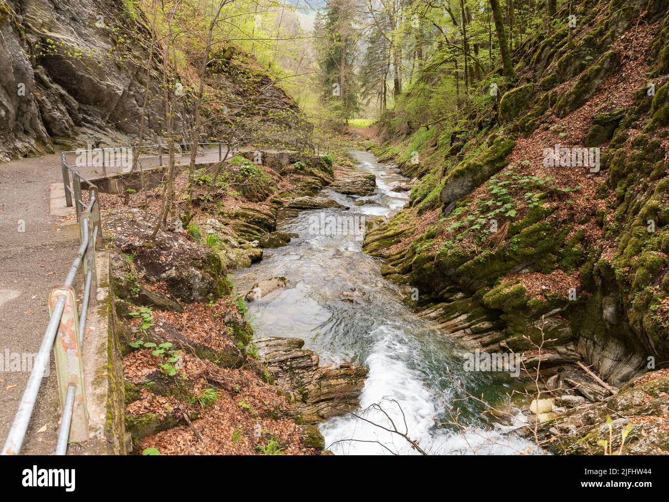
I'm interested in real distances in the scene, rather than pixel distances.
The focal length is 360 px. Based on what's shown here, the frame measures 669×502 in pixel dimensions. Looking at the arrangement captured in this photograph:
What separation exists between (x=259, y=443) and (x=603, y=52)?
13.9 meters

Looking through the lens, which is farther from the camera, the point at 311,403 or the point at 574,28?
the point at 574,28

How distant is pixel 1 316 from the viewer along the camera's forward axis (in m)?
4.45

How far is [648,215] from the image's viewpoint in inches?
285

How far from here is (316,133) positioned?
10.9 meters

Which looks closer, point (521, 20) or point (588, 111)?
point (588, 111)

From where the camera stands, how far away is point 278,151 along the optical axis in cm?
2403

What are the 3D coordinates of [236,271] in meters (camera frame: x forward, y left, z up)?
(12.91, 3.53, -0.73)

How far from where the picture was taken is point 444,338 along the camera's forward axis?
971 cm

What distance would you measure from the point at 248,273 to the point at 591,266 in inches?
399

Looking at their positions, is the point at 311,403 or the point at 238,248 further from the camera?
the point at 238,248

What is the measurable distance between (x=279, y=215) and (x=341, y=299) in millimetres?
9257

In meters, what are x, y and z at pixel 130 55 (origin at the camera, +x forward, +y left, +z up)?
(10.20, 5.81, 5.54)

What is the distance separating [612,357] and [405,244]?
7611 millimetres

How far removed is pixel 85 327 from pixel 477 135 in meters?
15.7

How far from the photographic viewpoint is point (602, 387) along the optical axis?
7125mm

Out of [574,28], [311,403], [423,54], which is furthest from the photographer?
[423,54]

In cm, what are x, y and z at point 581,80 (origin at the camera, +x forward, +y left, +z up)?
(1094, -759, 524)

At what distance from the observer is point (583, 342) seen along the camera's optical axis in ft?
26.5

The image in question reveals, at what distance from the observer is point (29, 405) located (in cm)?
185

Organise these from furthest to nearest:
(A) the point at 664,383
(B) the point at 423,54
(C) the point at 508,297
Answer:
(B) the point at 423,54
(C) the point at 508,297
(A) the point at 664,383

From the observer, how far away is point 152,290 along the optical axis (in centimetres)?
640

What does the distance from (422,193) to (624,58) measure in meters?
8.55
